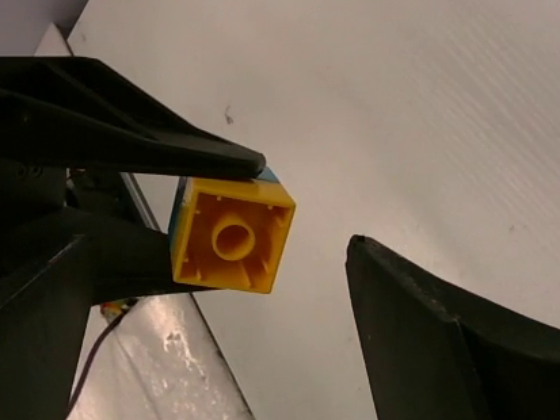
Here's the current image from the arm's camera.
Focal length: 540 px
Query: How far are the point at (495, 100) and the point at (77, 354) from each other, in cm? A rough figure will do.
Result: Just about 30 centimetres.
Query: please estimate depth for the point at (106, 359)
Answer in cm. A rough figure will do.
Result: It's roughly 59 centimetres from the lens.
Query: In this picture, how far from the camera is the point at (72, 404), in cm? A rough figure will do.
Result: Approximately 63 centimetres.
Query: I want to know how far the point at (133, 65) is from the camera. Answer in cm. A rough figure will do.
Result: Looks like 56 centimetres.
Query: Do you think the point at (495, 100) or the point at (77, 354) is closer to the camera?
Result: The point at (77, 354), it seems.
Query: Tell me the distance between the camera and the point at (513, 19). Answer in cm. A rough figure will do.
Result: About 34 centimetres from the camera.
